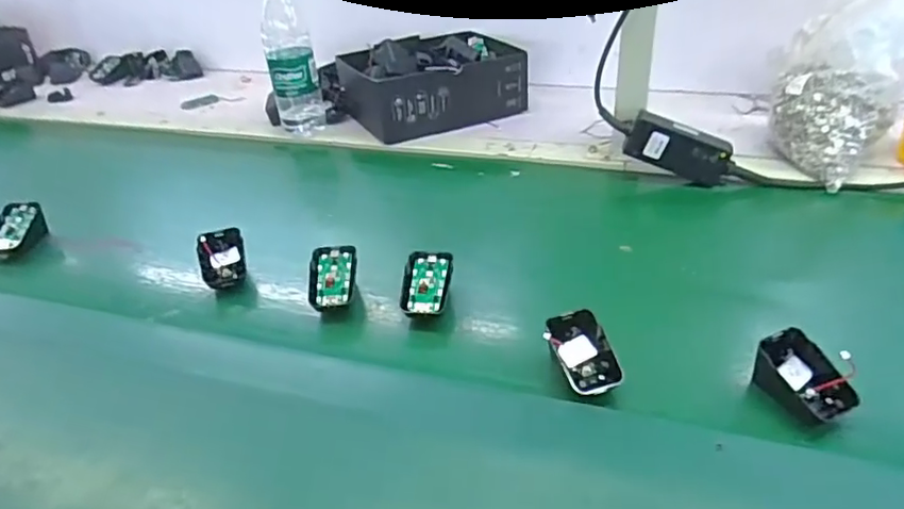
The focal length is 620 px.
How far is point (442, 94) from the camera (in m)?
0.896
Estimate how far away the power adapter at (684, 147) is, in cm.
72.0
